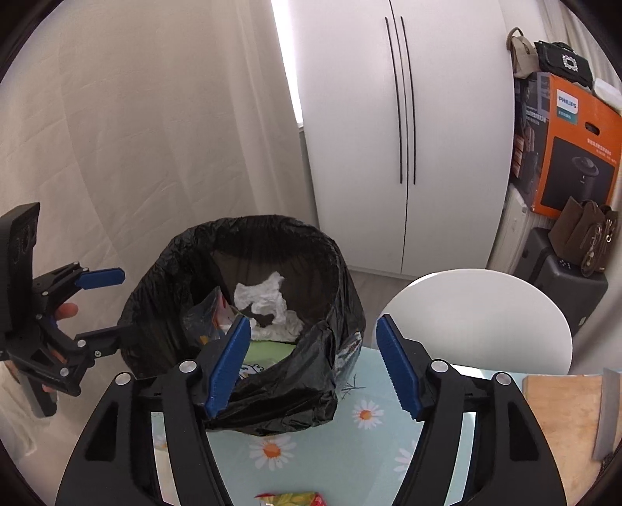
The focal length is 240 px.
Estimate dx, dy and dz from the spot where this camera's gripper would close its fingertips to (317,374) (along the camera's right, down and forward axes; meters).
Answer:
(0.004, 0.050, 0.036)

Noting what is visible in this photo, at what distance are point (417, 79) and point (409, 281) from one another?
1.111 metres

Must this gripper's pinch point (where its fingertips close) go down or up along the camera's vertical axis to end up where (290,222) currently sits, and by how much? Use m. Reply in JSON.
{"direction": "up", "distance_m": 0.079}

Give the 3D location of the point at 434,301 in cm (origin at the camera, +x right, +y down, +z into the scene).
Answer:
(19.9, 6.8, 34.1)

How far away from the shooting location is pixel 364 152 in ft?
3.353

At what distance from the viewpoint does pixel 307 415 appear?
0.475 ft

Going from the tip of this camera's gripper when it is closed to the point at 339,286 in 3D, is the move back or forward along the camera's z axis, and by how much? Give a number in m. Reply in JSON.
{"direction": "forward", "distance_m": 0.059}

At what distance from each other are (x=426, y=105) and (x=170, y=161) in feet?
3.143

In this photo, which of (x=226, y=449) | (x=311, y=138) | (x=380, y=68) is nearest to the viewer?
(x=226, y=449)

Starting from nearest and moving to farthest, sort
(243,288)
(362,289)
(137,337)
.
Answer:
(137,337)
(243,288)
(362,289)

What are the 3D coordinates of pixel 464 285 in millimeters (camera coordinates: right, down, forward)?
(245, 42, 322)

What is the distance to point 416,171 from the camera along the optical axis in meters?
0.963

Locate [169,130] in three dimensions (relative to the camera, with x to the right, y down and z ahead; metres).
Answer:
(-0.369, -0.334, 0.480)

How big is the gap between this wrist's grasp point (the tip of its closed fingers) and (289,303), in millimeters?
239

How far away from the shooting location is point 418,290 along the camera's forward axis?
34.9cm

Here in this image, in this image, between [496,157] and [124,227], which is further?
[496,157]

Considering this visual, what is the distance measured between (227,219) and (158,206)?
36.0 centimetres

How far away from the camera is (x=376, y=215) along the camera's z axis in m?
1.208

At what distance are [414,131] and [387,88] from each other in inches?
8.63

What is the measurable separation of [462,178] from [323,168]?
0.691 metres

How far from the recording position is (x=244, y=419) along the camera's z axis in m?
0.122

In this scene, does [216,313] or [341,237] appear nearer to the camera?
[216,313]

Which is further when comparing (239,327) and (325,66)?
(325,66)

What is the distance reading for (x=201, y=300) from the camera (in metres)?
0.318

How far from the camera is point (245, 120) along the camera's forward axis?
2.344 ft

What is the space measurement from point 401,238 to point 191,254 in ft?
3.742

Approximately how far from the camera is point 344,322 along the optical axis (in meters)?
0.190
